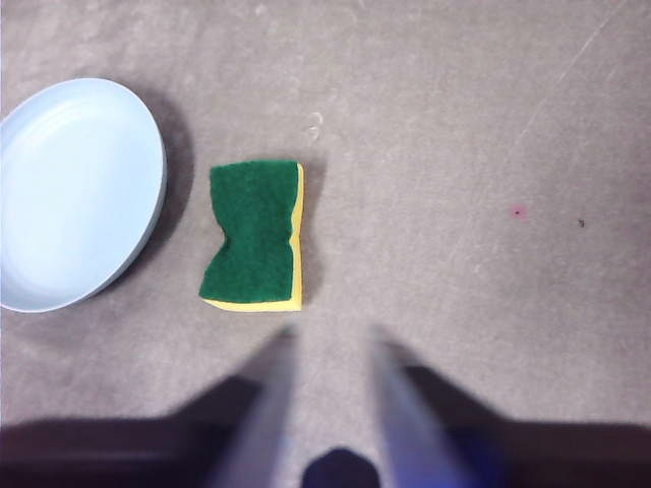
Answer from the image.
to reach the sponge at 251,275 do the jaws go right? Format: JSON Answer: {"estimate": false}
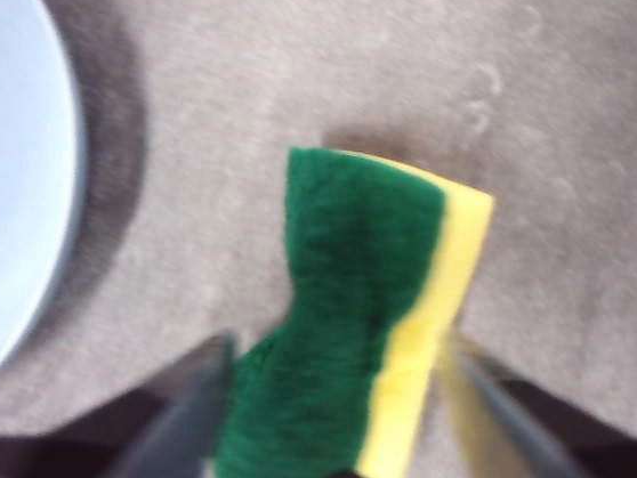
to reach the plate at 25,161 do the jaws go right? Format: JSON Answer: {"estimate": false}
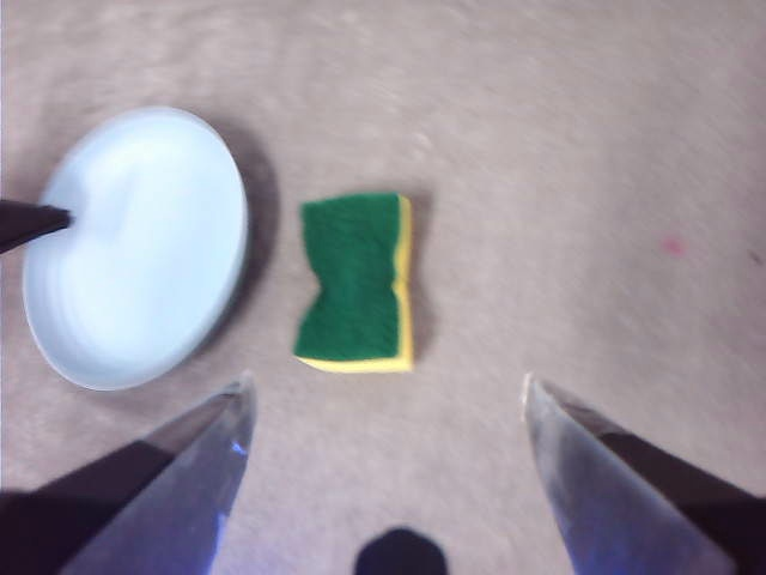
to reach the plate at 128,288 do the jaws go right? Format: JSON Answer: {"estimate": false}
